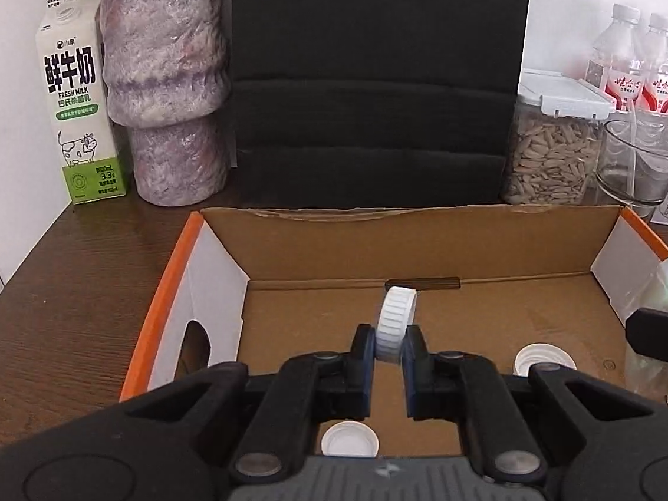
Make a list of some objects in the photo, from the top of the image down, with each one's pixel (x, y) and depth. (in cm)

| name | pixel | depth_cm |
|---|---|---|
| clear plastic bottle | [614, 68] | 42.3 |
| clear plastic food container | [558, 120] | 39.4 |

